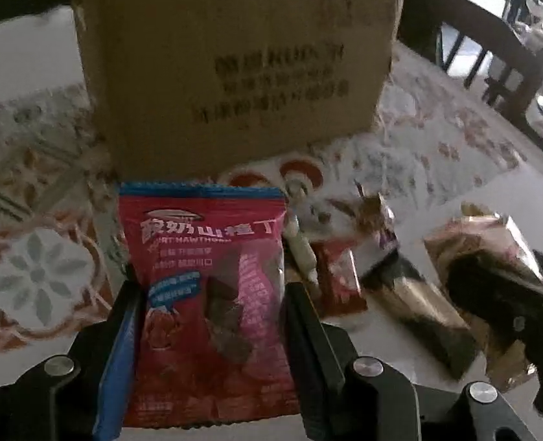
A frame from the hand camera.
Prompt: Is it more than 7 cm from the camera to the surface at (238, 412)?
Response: yes

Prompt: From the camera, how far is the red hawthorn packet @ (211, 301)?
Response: 11.0 cm

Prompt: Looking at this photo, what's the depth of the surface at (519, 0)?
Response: 283.6 cm

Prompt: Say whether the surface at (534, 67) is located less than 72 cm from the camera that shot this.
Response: yes

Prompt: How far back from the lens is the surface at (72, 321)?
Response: 20.4 cm

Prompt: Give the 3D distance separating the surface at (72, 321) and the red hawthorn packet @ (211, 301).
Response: 14.0 cm

